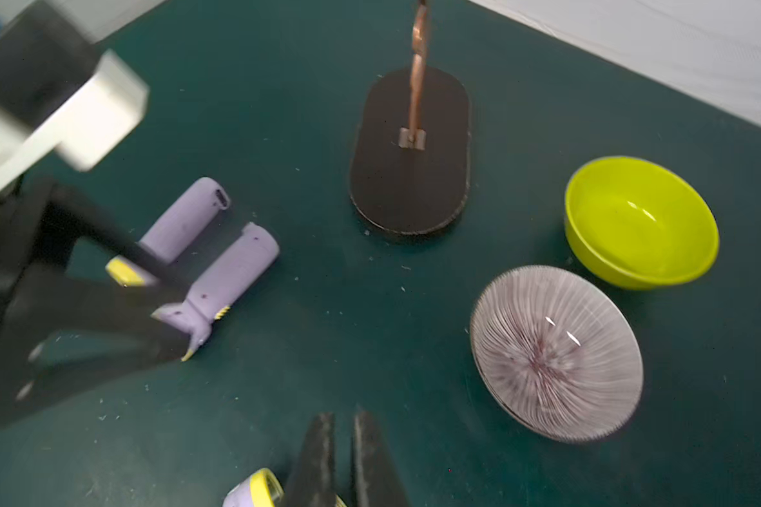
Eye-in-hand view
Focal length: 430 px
Counting only the direction the gripper points, the striped bowl seen at 557,352 is ahead of the jaw tips by 19.6cm.
In the photo, the striped bowl seen at 557,352 is found to the right of the gripper.
